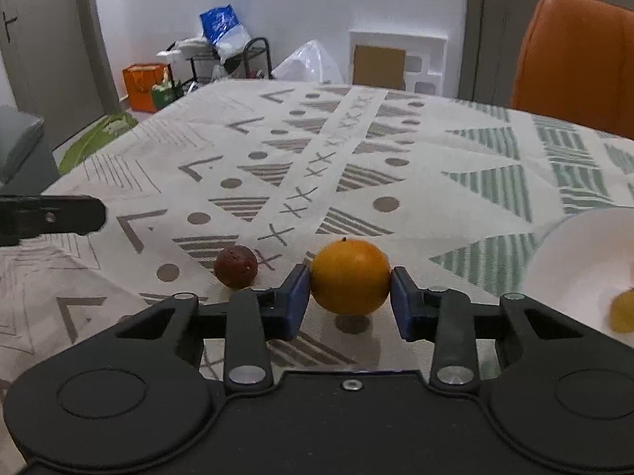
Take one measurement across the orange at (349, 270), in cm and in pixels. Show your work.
Real size ≈ 3.1 cm
Opposite edges: (348, 315), (351, 239)
Size in the image = √((351 − 348)² + (315 − 239)²) = 76 px
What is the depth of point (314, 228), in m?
0.231
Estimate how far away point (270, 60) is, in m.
1.798
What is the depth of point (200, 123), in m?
0.376
